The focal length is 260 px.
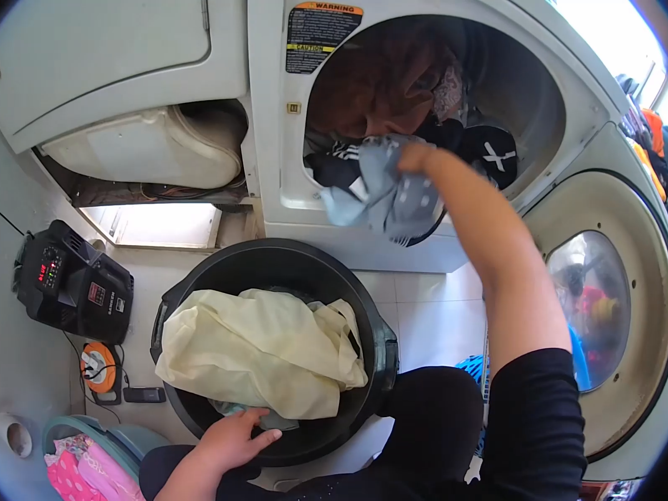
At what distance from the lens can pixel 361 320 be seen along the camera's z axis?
2.071 feet

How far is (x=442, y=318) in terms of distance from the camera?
2.849 ft

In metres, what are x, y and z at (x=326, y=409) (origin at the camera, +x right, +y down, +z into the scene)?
(-0.014, 0.397, 0.555)

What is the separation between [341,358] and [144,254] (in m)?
0.808

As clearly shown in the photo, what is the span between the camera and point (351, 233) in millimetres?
776

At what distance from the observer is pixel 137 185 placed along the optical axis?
1.624ft

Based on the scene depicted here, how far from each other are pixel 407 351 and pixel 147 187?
920 mm

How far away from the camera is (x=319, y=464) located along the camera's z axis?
0.584 m

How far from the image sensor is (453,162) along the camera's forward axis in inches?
12.32

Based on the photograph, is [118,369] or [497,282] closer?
[497,282]

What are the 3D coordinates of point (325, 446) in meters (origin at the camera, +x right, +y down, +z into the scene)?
(-0.011, 0.434, 0.448)

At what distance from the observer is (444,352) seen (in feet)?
2.627

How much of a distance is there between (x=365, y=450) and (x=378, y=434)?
0.187 ft

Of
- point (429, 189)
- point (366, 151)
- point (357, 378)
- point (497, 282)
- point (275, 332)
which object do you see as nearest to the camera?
point (497, 282)

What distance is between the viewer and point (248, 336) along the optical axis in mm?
565

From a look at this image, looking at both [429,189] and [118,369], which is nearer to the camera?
[429,189]

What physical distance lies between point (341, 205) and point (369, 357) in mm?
361

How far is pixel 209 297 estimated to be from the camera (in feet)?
1.899

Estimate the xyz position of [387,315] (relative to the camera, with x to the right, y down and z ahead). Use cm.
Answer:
(18.8, 22.1, 85.5)

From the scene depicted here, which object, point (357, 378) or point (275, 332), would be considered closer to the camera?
point (357, 378)

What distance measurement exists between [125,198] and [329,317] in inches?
25.84

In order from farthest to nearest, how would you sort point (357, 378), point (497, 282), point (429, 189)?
1. point (357, 378)
2. point (429, 189)
3. point (497, 282)

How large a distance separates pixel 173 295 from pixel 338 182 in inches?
18.74
